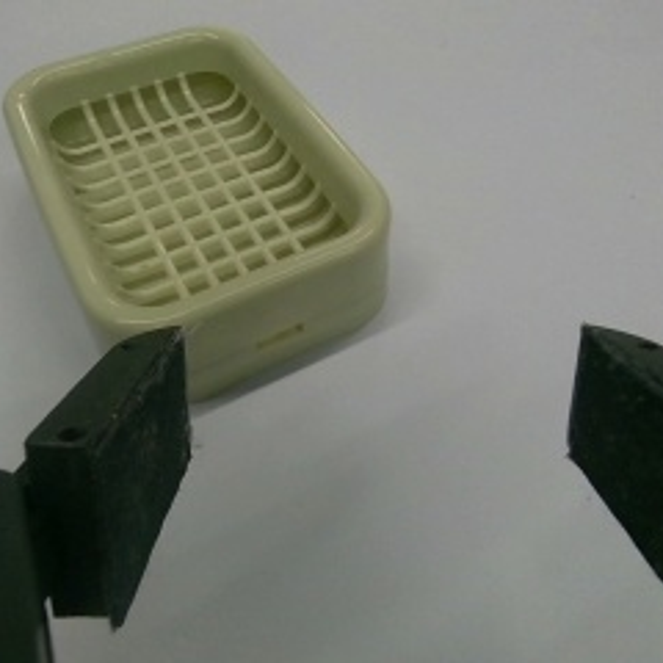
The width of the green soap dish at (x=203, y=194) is 3 inches.
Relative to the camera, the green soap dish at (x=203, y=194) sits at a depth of 7 inches.
